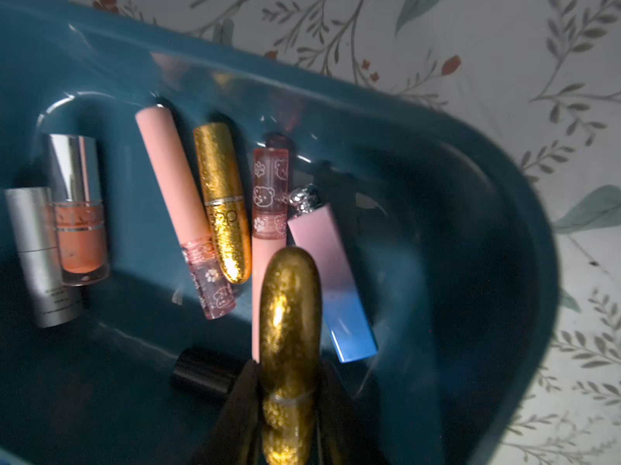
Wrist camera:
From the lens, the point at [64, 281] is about 136 mm away.
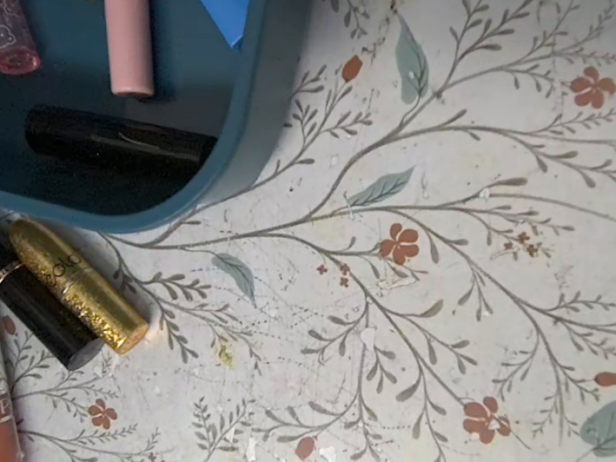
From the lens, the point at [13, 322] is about 302 mm away.
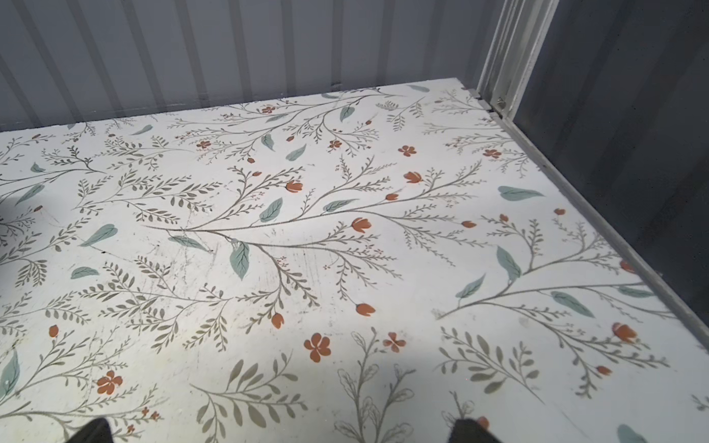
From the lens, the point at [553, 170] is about 388 mm away.
